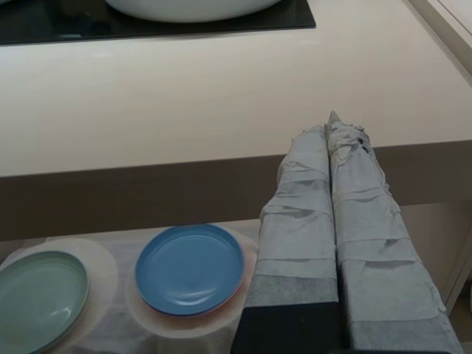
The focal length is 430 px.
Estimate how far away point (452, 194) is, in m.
0.461
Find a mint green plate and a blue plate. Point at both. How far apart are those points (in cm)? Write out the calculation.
Mint green plate: at (28, 304), depth ≈ 71.5 cm
Blue plate: at (189, 267), depth ≈ 76.8 cm
Difference across the image ≈ 26.8 cm
Depth difference = 76.8 - 71.5 = 5.3 cm
Straight-line distance = sqrt(difference across the image^2 + depth difference^2) = sqrt(26.8^2 + 5.3^2) = 27.3 cm
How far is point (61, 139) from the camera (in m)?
0.411
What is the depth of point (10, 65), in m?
0.521
